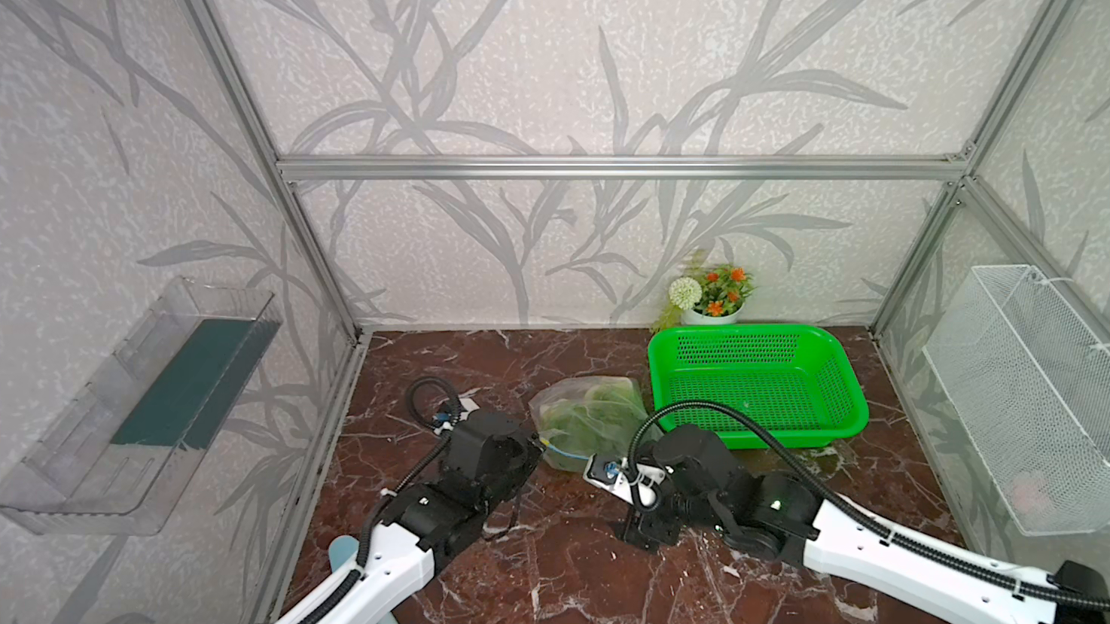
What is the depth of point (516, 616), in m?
0.84
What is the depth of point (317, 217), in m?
1.05
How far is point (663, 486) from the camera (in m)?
0.65
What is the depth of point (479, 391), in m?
1.12
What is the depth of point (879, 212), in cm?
106.1
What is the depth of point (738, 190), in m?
1.02
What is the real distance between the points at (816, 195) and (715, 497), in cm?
73.5
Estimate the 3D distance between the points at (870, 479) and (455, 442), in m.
0.77
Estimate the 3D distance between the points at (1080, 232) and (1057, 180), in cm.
9.3
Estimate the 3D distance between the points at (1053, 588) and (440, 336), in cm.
108.4
